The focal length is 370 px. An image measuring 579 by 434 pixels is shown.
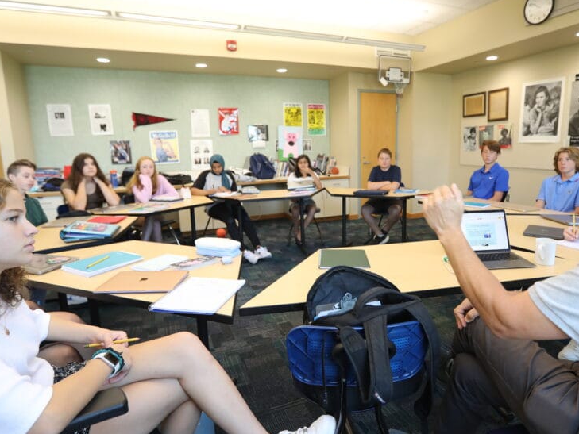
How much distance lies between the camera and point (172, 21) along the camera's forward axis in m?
4.10

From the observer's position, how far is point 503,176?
383 centimetres

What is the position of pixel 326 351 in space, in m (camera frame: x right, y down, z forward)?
(0.12, 0.43, 1.16)

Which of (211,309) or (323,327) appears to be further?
(211,309)

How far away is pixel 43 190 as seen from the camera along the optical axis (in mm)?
5144

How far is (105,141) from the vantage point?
5684 millimetres

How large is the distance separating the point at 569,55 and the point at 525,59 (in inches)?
24.7

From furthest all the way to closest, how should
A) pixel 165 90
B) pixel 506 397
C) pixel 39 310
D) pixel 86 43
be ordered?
1. pixel 165 90
2. pixel 86 43
3. pixel 39 310
4. pixel 506 397

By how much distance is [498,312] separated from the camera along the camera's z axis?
0.93 metres

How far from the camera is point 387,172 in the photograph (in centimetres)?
495

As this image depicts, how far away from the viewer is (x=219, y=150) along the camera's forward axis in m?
6.20

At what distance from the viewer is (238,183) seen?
5.82m

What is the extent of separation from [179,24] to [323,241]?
3.14 meters

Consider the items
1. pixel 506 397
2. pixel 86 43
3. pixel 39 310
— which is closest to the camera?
pixel 506 397

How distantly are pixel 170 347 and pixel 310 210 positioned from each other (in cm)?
381

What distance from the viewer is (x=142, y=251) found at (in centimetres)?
223

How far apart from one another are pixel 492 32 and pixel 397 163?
2.55 metres

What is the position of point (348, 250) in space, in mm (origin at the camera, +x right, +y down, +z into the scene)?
(346, 192, 2094)

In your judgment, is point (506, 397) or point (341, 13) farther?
point (341, 13)

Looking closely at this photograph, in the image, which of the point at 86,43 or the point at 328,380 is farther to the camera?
the point at 86,43

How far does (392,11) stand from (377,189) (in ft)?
7.92

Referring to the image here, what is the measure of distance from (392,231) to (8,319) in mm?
4849

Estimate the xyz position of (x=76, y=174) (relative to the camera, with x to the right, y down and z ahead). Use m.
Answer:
(-2.18, -0.44, 4.06)
